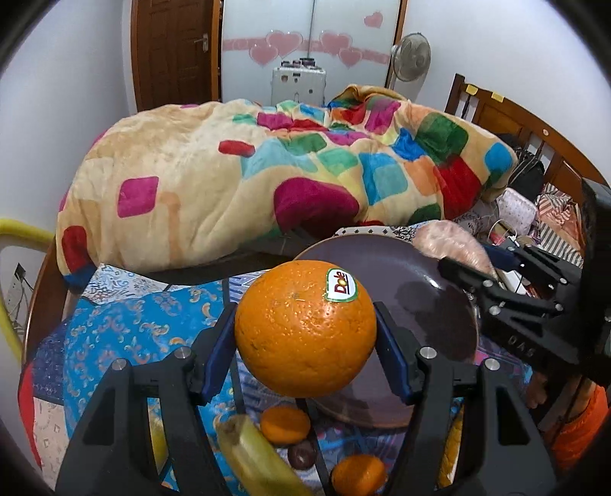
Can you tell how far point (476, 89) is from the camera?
911 millimeters

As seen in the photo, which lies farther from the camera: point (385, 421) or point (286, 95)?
point (286, 95)

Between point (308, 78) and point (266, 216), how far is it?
1376 millimeters

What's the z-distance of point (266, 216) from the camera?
358 millimeters

